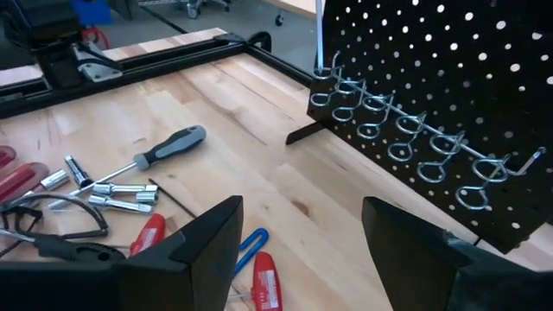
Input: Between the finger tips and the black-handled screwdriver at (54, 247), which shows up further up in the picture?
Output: the finger tips
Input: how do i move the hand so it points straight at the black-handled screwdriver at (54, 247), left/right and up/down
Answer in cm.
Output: left 22.3 centimeters, then down 11.7 centimeters
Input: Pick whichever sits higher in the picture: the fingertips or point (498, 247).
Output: the fingertips
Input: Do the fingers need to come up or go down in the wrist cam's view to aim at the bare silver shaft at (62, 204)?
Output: down
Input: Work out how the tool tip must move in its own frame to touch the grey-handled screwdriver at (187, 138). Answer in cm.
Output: left 13.7 centimeters, then down 5.6 centimeters, then forward 27.6 centimeters
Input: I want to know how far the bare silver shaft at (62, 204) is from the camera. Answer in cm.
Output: 31.9 centimeters
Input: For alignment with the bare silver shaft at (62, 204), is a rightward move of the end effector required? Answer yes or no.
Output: no
